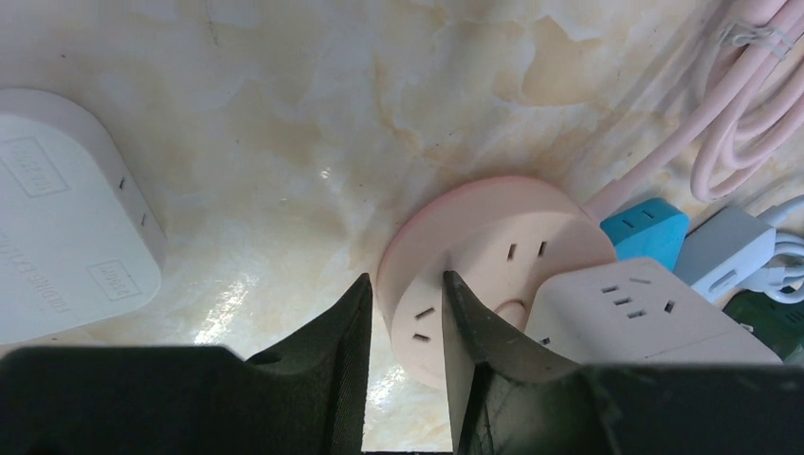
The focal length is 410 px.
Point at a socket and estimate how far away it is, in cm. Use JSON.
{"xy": [503, 231], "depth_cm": 14.2}
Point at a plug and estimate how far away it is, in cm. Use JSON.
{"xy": [727, 248], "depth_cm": 24.0}
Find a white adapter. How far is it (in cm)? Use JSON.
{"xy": [82, 237], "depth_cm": 10.6}
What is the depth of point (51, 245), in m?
0.105
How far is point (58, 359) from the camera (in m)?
0.033
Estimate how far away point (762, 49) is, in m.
0.151
